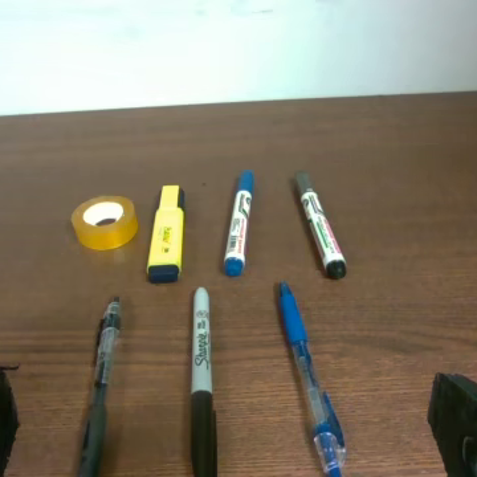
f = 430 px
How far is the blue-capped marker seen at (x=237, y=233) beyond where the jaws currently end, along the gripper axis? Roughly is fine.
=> Roughly 0.25 m
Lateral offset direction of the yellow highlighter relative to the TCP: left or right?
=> Left
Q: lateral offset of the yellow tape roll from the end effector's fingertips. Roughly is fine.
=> Left 0.11 m
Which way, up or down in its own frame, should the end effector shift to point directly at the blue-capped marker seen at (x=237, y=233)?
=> Down
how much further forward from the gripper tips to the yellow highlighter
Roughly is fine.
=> Roughly 0.25 m
